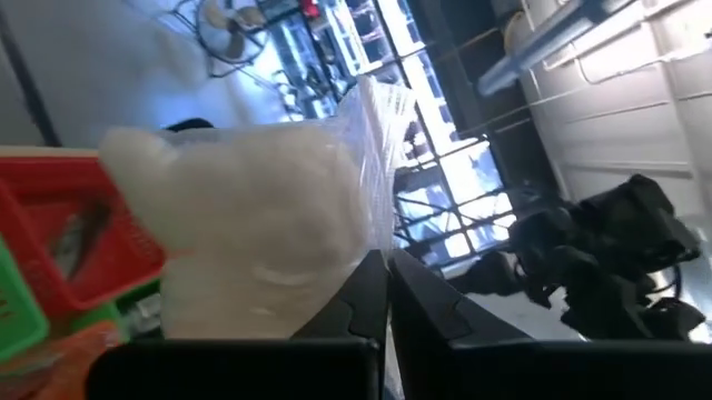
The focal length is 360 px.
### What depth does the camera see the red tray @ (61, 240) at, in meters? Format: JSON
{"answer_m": 0.289}

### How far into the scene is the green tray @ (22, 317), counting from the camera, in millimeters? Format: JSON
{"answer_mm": 209}

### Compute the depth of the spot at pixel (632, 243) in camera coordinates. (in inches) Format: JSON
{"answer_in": 12.8}

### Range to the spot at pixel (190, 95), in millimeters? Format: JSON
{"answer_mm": 2411}

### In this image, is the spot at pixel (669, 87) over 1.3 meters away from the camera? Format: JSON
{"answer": true}

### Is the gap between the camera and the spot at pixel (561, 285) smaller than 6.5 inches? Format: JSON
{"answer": false}

